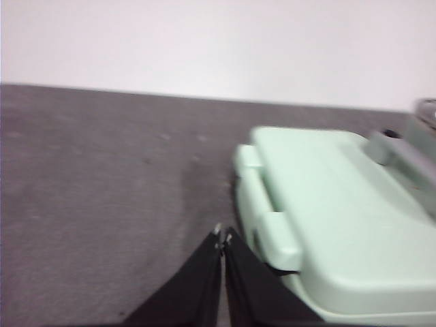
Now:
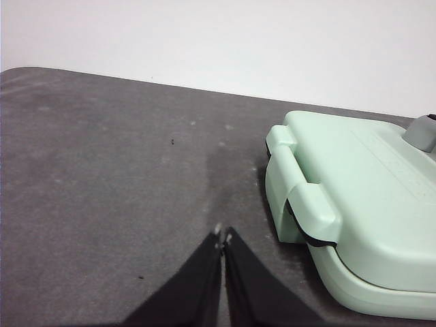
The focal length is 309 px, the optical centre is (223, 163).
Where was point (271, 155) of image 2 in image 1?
[240, 178]
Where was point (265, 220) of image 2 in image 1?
hidden
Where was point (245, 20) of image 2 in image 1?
[212, 26]
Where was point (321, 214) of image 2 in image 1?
[283, 246]
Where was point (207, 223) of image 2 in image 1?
[184, 250]
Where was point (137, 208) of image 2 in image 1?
[115, 239]
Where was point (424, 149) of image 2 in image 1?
[380, 162]
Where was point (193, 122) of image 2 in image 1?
[166, 136]
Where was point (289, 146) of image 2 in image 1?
[256, 168]
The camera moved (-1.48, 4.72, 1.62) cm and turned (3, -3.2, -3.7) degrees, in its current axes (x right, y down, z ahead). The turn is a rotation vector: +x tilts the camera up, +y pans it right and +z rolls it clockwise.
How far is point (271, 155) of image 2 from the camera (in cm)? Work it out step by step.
In image 1: (240, 178)
Lens distortion: small
Corrected for the turn = (240, 178) rotated by (-3, 3.2, 3.7) degrees = (256, 196)
Shift in y = 196 - 155 = 41 px
Pixels from centre = 196 - 163 = 33 px
Depth = (focal length * move down - pixels from centre * move ahead) / shift = (309 * 4.72 - 33 * 1.62) / 41 = (1458.48 - 53.46) / 41 = 1405.02 / 41 = 34.3 cm
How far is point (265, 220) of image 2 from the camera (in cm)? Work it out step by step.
In image 1: hidden, so can't triangulate
Depth ~ 34.2 cm
